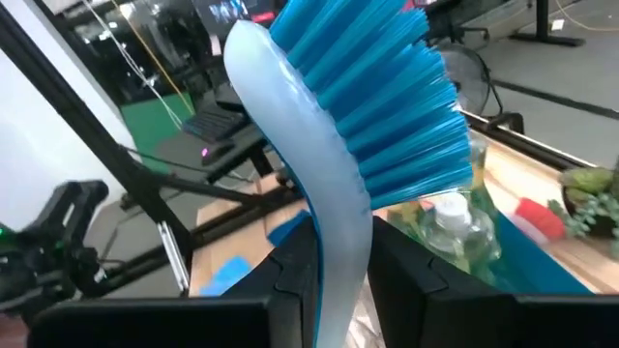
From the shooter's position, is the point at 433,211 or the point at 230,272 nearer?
the point at 433,211

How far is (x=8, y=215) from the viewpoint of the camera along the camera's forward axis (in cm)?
248.0

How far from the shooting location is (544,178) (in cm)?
53.9

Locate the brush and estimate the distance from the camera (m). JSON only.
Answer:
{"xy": [333, 145], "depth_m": 0.074}

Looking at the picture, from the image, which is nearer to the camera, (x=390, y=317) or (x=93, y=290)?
(x=390, y=317)

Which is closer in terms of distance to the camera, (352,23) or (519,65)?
(352,23)

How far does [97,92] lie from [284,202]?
3.400 metres

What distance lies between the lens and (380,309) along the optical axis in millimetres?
85

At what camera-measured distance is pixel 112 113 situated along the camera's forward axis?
10.796ft

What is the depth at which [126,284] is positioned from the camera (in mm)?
743

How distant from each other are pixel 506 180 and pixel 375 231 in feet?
1.914

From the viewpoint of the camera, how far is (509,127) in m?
0.669

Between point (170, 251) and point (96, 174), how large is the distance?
3.219 m

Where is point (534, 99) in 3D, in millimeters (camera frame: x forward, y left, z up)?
(2190, -1551, 528)

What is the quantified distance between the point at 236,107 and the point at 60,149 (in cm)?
274.8

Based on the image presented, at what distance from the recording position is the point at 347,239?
0.086m

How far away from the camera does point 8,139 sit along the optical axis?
2620mm

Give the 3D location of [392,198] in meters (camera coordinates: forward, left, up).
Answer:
(0.085, -0.021, -0.007)
